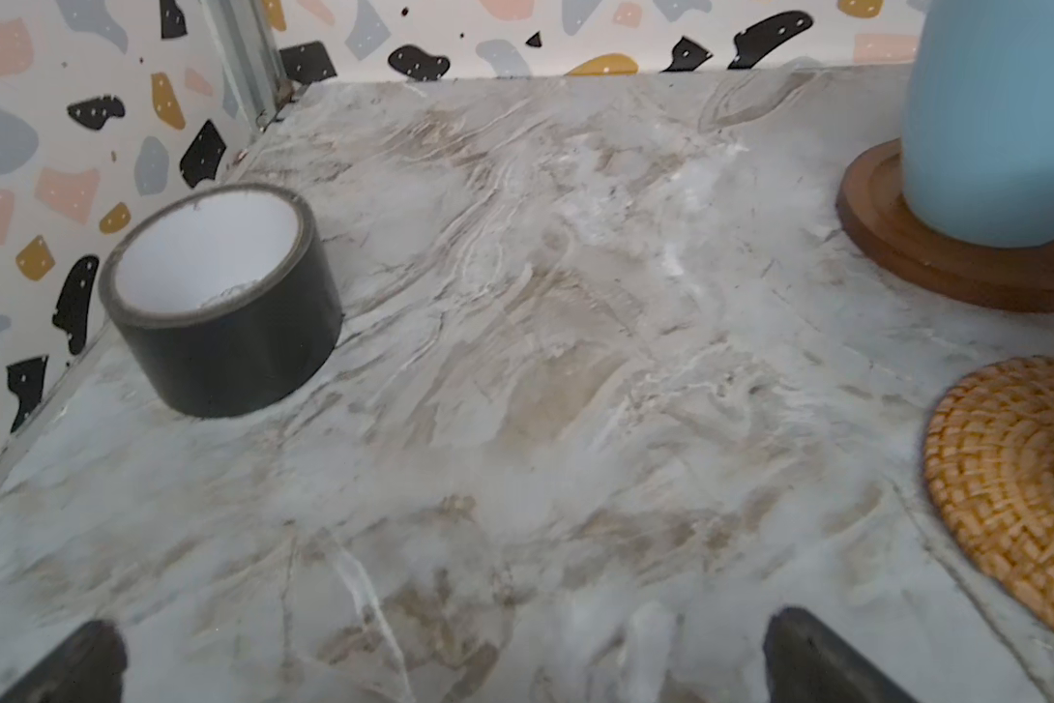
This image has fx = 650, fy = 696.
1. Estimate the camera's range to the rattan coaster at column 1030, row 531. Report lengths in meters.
approx. 0.188 meters
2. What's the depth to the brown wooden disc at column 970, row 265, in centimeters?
approx. 25.7 centimeters
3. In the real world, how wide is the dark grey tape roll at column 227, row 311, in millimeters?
approx. 83 millimeters
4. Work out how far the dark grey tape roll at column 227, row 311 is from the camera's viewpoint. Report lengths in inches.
approx. 9.6 inches
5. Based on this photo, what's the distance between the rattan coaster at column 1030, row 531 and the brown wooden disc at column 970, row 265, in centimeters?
approx. 10.9 centimeters
